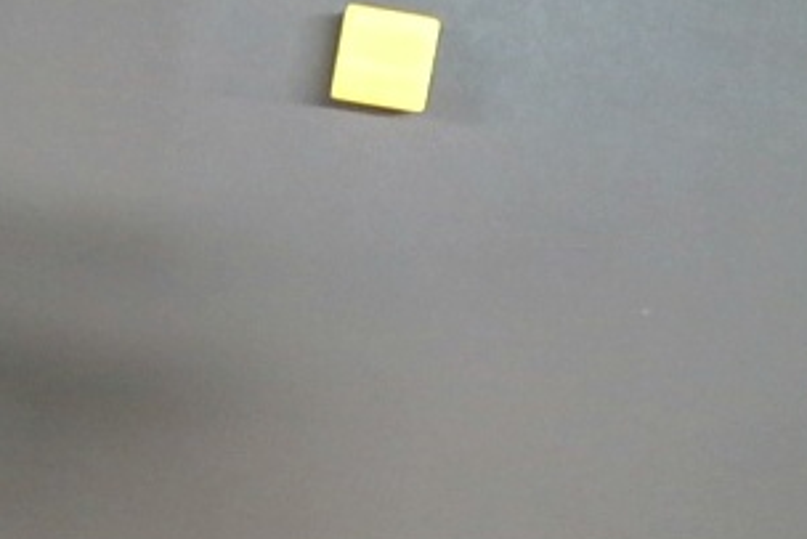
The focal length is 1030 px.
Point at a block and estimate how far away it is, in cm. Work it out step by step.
Location: (386, 59)
Endpoints: (332, 51), (434, 68)
Span in pixels = sqrt((434 - 332)**2 + (68 - 51)**2) = 103 px
Real span ~ 5.4 cm
Depth = focal length * real span / span in pixels = 1030 * 5.4 / 103 = 54.0 cm
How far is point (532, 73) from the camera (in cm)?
57.8
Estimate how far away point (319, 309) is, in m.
0.607
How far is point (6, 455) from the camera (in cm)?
63.3
